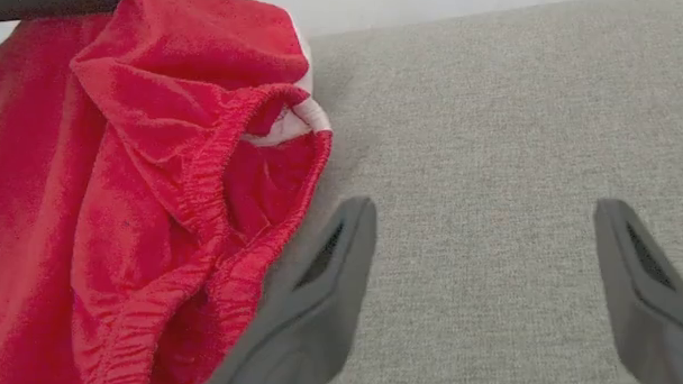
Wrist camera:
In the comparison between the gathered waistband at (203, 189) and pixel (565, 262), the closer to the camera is pixel (565, 262).
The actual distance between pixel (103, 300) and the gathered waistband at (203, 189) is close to 5.2 centimeters.
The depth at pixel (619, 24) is 32.4 centimeters.
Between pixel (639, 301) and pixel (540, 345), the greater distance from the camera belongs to pixel (540, 345).
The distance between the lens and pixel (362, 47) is 40.7 centimeters.
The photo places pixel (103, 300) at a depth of 22.7 centimeters.
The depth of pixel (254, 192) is 27.0 centimeters.
